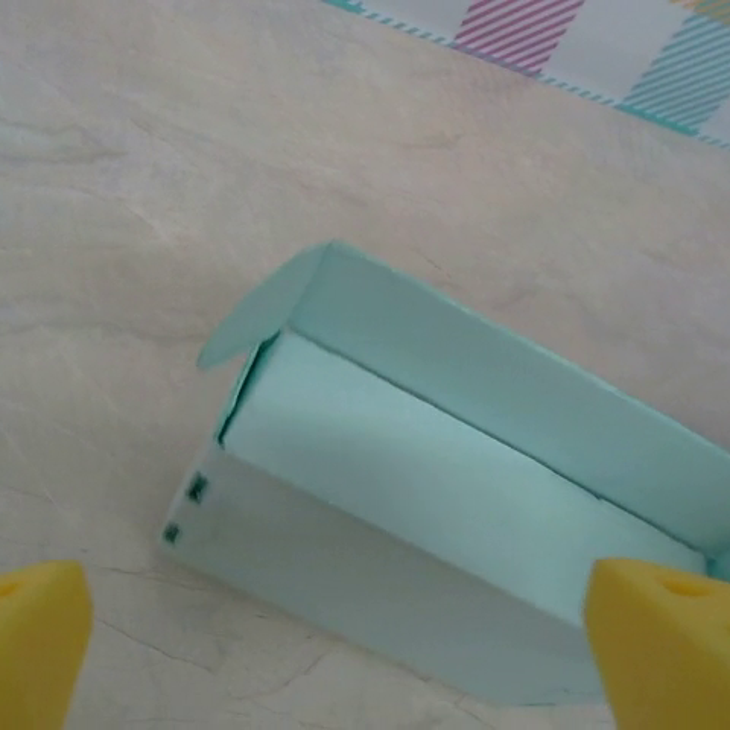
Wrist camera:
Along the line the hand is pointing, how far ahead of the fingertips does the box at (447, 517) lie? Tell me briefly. About 2 inches, forward only.
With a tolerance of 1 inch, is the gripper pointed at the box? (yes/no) No.
